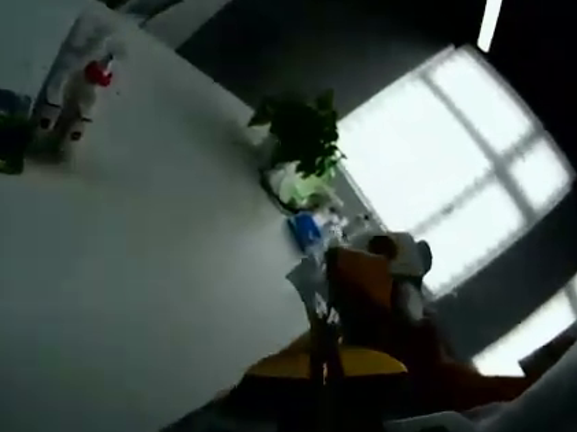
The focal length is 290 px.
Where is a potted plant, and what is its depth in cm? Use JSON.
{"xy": [303, 132], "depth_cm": 107.0}
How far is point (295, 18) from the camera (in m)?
2.66
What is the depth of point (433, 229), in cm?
233.5
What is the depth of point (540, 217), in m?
2.07
